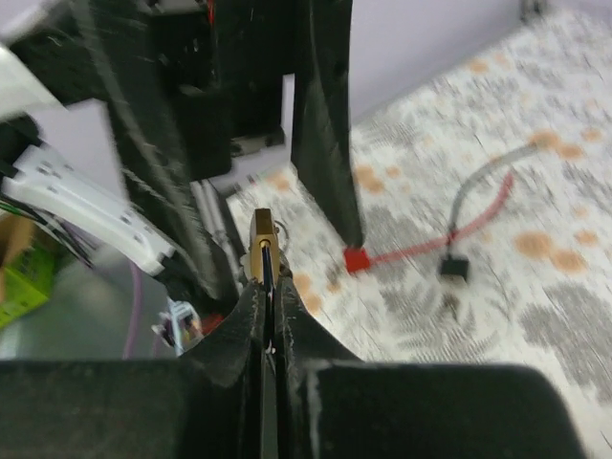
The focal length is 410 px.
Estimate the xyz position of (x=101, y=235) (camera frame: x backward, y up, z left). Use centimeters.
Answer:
(-48.4, -0.8, 24.8)

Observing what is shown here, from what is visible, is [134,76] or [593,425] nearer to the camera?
[134,76]

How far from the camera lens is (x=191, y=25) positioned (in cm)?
18.7

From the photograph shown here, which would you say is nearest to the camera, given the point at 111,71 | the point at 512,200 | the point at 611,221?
the point at 111,71

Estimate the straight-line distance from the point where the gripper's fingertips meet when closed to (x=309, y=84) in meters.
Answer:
0.094

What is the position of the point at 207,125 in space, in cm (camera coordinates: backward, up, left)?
(-20.5, 5.2, 5.0)

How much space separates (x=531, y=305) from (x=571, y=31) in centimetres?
53.0

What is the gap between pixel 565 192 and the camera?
1.795ft

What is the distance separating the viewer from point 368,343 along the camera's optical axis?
510 mm

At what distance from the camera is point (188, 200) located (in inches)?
6.31

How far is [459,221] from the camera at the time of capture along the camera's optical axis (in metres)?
0.574

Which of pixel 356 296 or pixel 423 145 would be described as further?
pixel 423 145

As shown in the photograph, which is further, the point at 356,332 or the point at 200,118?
the point at 356,332

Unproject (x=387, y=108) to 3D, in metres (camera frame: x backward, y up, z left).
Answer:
(-0.780, 0.223, -0.149)

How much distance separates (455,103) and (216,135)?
61.2 centimetres

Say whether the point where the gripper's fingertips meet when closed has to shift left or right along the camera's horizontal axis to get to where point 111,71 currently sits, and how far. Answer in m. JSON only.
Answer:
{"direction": "left", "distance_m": 0.060}

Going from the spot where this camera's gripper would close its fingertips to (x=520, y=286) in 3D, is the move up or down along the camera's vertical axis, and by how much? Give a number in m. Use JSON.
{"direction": "down", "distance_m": 0.046}

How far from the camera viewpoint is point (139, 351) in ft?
2.054

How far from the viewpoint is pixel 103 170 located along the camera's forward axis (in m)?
0.753

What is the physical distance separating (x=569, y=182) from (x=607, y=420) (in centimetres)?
29.2

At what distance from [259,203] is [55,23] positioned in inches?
20.10

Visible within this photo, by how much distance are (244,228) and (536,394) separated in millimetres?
696

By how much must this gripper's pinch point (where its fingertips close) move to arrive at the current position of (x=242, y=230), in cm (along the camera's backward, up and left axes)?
(-56.8, 1.7, 9.9)

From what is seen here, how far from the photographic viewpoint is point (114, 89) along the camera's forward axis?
153mm

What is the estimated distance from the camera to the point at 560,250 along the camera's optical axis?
1.650ft

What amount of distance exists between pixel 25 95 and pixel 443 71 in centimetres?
70.4

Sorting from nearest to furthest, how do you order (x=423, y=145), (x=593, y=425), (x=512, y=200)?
(x=593, y=425), (x=512, y=200), (x=423, y=145)
